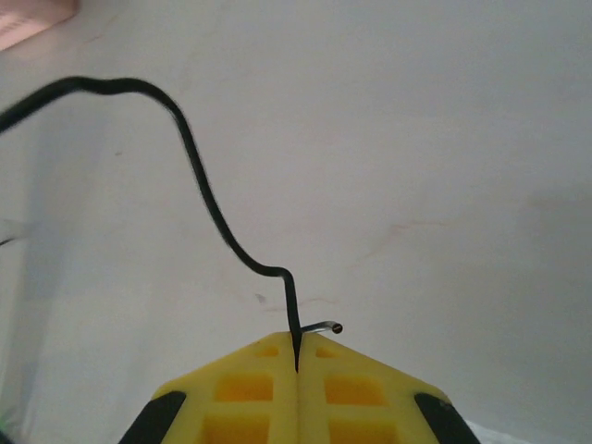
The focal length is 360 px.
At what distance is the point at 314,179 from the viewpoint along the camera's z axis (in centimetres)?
17.5

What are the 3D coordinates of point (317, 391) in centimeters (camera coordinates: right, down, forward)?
(0.4, 3.0, 6.5)

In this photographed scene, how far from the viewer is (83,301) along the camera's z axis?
313mm

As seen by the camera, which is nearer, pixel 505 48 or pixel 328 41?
pixel 505 48

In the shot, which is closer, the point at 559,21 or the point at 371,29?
the point at 559,21

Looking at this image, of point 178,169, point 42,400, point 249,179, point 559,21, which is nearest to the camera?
point 559,21

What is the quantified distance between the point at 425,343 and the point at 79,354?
1.008 feet

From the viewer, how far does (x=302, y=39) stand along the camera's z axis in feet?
0.583

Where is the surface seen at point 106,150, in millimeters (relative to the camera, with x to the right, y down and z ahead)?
(-149, -57, 288)

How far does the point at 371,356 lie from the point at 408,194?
0.235ft

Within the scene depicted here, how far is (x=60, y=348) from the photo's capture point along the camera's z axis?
34.1cm

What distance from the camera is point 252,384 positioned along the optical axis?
72 millimetres

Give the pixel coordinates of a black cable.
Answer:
[199,176]

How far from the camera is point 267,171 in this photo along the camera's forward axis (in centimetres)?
19.1

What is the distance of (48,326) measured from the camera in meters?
0.357

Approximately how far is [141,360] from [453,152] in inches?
9.69

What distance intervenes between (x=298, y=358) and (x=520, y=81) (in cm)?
12.0

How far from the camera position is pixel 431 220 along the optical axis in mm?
143
